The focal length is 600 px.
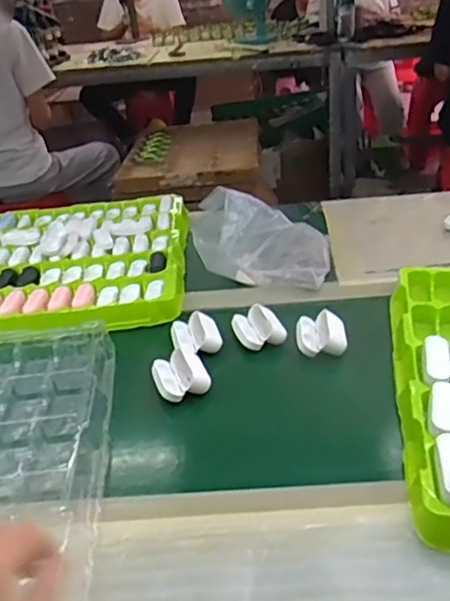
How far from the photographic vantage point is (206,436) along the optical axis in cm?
62.3

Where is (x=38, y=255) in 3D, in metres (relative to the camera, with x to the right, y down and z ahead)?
(-0.279, -0.067, 0.898)

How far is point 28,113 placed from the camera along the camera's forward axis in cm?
205.0

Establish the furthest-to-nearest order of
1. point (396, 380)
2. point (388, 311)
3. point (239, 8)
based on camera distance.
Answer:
1. point (239, 8)
2. point (388, 311)
3. point (396, 380)

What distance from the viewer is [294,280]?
77.2 cm

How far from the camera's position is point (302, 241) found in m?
0.839

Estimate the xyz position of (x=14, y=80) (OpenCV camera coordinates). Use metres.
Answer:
(-0.697, -0.726, 1.977)

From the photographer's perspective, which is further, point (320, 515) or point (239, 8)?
point (239, 8)

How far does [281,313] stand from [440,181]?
1.811 meters

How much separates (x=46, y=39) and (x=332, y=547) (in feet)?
8.343

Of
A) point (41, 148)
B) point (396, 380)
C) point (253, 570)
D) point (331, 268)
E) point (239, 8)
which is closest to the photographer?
point (253, 570)

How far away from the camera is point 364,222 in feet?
3.064

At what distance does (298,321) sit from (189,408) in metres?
0.169

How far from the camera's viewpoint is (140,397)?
0.757 m

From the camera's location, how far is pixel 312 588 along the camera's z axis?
423 millimetres

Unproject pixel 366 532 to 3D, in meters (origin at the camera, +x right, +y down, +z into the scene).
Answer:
(0.108, 0.176, 0.458)

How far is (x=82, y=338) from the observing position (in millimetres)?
688

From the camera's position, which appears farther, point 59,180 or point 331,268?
point 59,180

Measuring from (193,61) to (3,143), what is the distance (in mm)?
852

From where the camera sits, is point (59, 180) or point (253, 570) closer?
point (253, 570)

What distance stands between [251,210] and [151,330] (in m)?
0.203

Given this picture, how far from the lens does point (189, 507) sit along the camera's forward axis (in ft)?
1.622

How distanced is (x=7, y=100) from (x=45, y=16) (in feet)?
2.234
